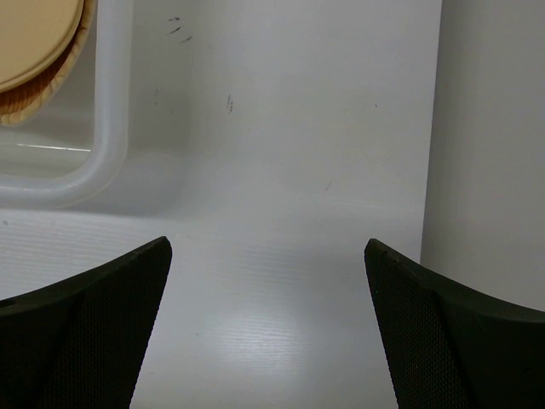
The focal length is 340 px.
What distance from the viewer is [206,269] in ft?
1.091

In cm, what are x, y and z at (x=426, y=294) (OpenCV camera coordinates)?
(3.8, 2.4, 8.7)

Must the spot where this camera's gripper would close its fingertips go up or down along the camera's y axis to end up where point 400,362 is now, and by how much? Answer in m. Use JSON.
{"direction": "down", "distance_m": 0.032}

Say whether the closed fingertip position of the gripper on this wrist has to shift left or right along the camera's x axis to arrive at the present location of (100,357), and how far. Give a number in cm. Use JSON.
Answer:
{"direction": "left", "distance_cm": 4.4}

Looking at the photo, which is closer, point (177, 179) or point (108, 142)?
point (108, 142)

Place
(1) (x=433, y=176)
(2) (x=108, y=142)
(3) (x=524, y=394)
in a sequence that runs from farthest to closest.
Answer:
(1) (x=433, y=176)
(2) (x=108, y=142)
(3) (x=524, y=394)

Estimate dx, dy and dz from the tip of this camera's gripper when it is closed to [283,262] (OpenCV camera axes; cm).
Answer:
(1.0, 4.4, 20.0)

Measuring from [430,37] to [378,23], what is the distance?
6.7cm

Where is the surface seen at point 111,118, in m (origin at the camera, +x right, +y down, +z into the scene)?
(-0.099, -0.049, 0.195)

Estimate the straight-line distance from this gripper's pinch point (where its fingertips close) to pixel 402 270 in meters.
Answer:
0.063

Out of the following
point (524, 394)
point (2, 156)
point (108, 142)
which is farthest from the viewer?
point (2, 156)

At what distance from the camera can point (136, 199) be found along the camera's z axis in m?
0.319

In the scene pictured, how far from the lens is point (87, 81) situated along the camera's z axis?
31.0 centimetres

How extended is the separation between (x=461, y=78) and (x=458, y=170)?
0.355 feet

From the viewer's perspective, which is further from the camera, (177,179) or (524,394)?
(177,179)

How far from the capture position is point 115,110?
0.642 feet

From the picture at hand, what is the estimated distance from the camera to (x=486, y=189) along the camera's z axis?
0.390m

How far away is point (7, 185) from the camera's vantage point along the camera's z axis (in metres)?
0.190

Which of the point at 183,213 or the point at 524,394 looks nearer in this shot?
the point at 524,394

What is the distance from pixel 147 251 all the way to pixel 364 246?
0.284 m

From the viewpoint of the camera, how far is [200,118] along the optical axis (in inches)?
13.07

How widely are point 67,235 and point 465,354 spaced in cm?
33.4

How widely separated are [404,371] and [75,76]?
0.350m

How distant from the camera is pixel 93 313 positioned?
0.088 m

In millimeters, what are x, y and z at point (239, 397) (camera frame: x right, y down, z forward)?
(-41, 199, 338)

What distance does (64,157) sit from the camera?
0.305m

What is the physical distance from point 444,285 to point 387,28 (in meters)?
0.367
